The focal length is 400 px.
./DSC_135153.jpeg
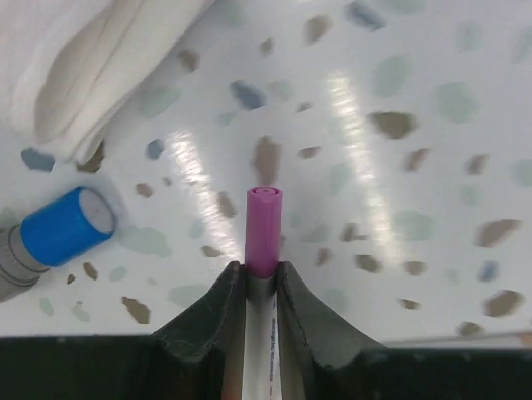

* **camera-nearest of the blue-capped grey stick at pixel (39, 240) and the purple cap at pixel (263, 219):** The purple cap.
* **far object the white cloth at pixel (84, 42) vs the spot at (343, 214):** The spot at (343, 214).
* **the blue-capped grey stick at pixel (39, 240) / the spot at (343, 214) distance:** 0.137 m.
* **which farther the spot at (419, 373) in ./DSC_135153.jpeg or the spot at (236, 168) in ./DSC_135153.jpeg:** The spot at (236, 168) in ./DSC_135153.jpeg.
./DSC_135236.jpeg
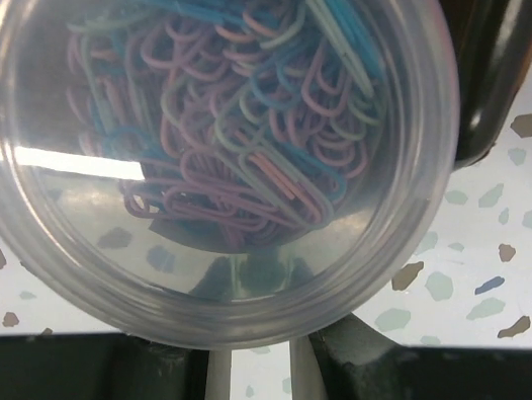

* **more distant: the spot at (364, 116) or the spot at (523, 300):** The spot at (523, 300).
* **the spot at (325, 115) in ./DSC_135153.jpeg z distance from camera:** 0.179 m.
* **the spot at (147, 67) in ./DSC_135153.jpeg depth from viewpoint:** 0.157 m.
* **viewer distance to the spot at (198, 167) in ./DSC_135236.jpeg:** 0.062 m.
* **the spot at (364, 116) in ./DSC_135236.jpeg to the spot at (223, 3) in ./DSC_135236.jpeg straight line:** 0.026 m.
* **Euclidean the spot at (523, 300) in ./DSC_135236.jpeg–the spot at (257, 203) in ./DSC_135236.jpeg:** 0.213 m.
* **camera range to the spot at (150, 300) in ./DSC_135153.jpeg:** 0.207 m.
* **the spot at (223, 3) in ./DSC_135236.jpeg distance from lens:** 0.058 m.
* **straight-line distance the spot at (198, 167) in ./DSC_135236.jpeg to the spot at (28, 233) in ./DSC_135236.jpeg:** 0.028 m.
